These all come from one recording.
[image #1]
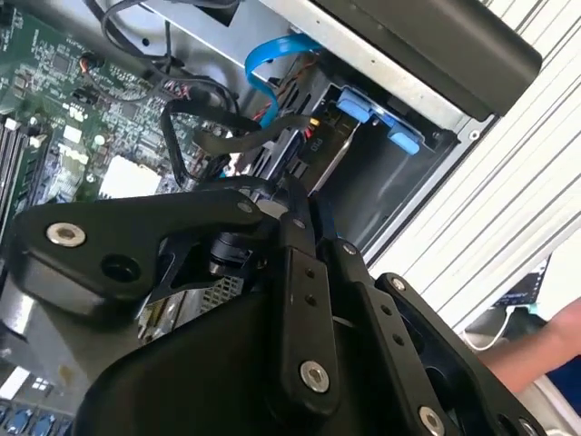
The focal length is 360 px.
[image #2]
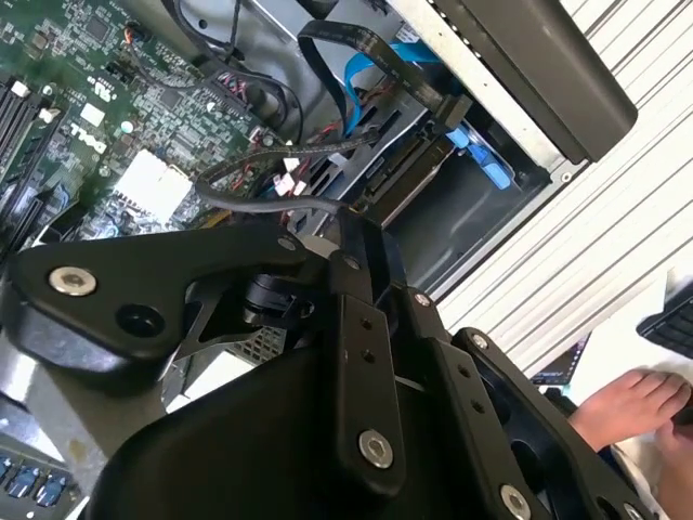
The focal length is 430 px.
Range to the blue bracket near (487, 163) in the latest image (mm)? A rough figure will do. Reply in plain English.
Roughly 205 mm from the viewpoint.
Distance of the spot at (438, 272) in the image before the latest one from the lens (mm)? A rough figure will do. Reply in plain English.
Maybe 427 mm.
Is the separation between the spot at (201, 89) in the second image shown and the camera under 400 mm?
Yep.
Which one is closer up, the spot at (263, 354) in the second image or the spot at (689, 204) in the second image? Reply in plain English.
The closer one is the spot at (263, 354) in the second image.
